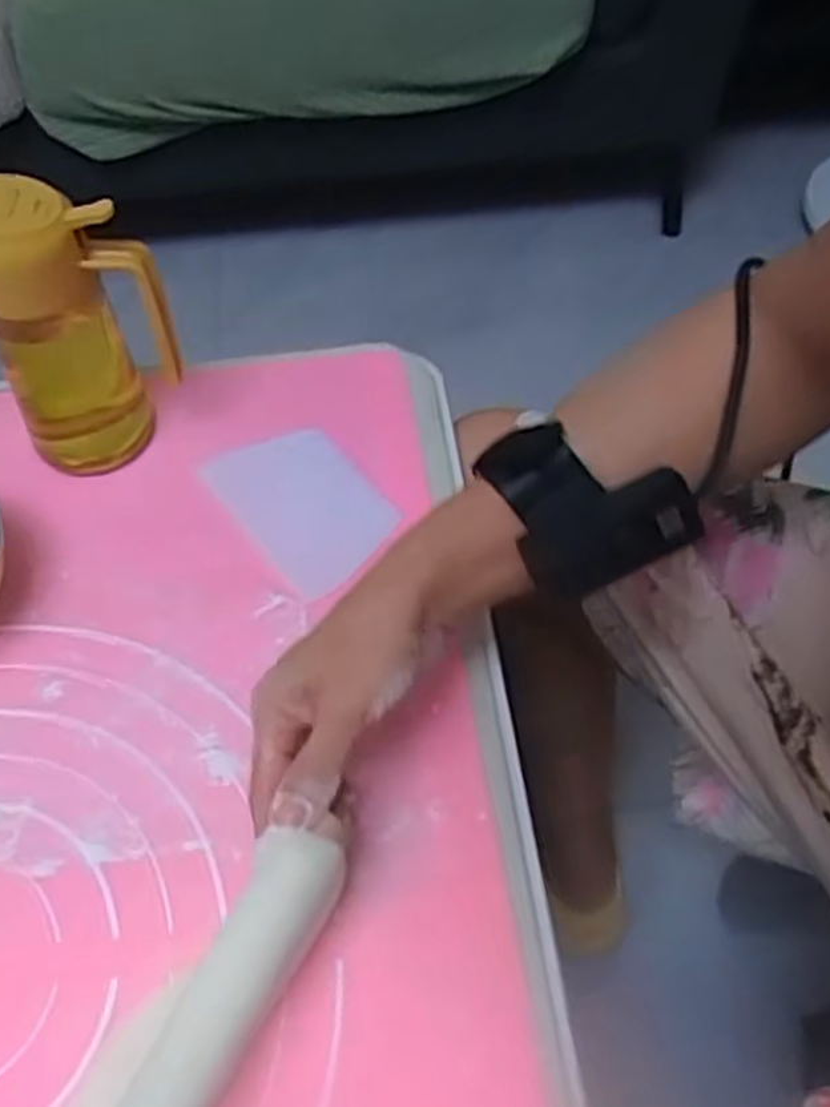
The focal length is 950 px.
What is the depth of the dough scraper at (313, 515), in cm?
56.5
